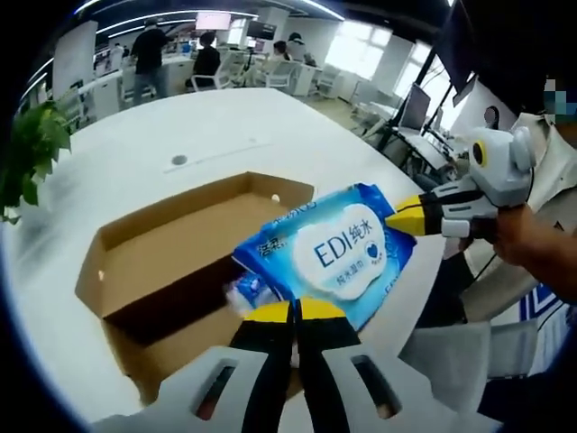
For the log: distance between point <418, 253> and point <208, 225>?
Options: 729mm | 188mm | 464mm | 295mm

464mm

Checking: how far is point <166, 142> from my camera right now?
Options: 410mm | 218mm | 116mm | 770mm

410mm

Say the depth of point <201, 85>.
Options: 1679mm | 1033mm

1679mm

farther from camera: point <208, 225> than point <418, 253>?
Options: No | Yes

No

